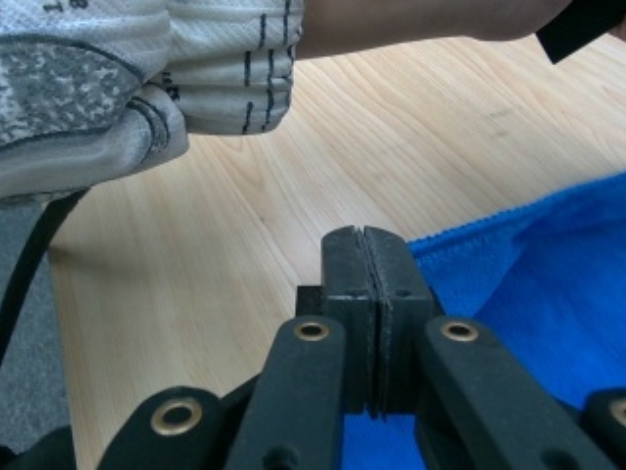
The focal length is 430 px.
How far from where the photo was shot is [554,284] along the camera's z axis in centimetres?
21.7

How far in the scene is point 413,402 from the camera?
0.260 feet

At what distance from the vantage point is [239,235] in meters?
0.247

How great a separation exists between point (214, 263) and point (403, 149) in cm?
15.0

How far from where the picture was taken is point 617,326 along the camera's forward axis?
202 millimetres

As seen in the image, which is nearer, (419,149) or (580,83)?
(419,149)

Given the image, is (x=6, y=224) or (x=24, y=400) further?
(x=6, y=224)

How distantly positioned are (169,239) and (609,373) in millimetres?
232

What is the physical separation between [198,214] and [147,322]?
0.073 m

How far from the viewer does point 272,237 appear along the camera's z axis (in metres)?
0.245

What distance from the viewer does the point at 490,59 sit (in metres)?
0.369

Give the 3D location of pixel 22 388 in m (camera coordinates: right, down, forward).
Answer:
(-0.550, 0.291, 0.812)

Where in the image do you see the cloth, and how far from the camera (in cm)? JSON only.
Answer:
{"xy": [613, 294], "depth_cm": 21.3}

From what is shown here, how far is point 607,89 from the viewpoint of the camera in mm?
335

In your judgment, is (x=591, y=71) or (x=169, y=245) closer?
(x=169, y=245)

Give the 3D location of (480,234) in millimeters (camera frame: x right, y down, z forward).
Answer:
(91, -1, 229)

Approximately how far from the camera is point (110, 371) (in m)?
0.197

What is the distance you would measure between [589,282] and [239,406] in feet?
0.717
